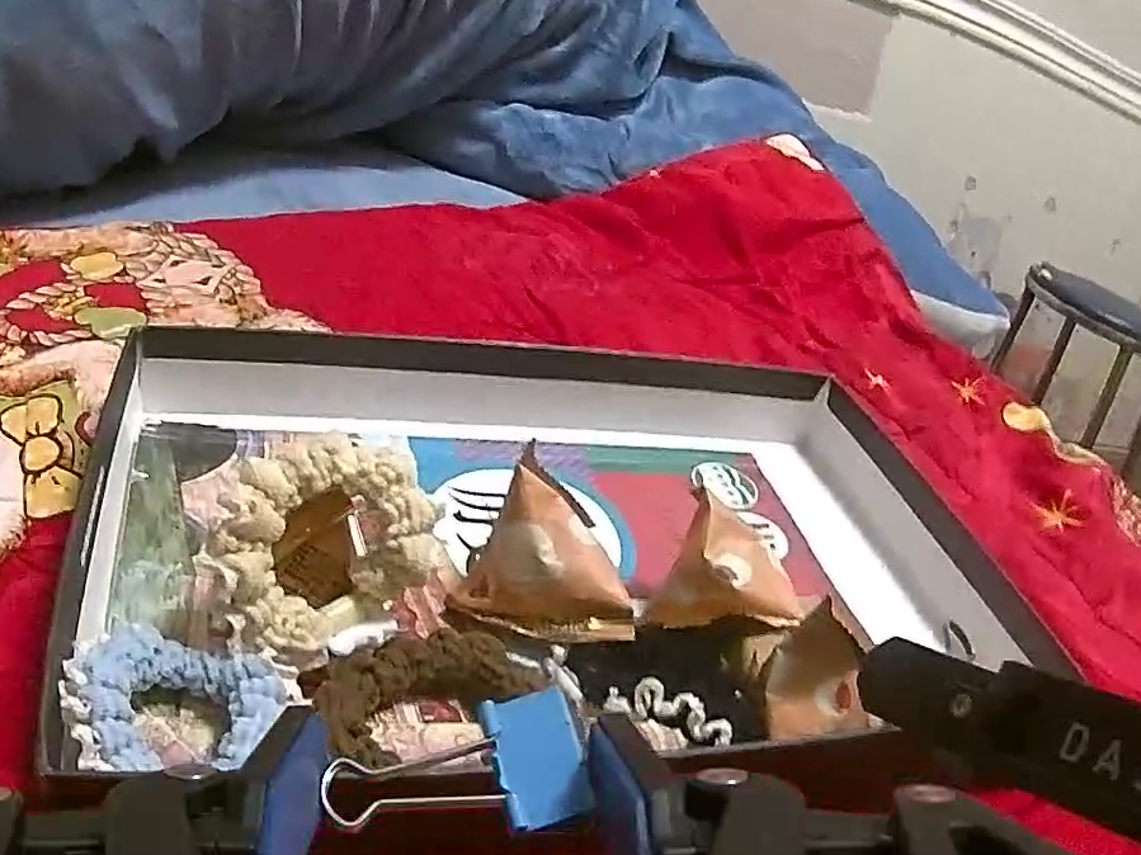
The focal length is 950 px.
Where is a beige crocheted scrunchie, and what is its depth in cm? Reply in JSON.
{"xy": [328, 523], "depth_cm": 26.6}
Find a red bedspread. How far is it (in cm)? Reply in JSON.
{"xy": [594, 294], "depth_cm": 56.6}
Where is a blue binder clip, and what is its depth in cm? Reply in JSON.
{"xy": [531, 757], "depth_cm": 14.2}
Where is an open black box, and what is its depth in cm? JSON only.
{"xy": [910, 509], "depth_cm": 37.5}
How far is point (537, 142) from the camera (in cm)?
75.8
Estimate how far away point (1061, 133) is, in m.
1.335
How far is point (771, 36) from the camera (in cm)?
117.1
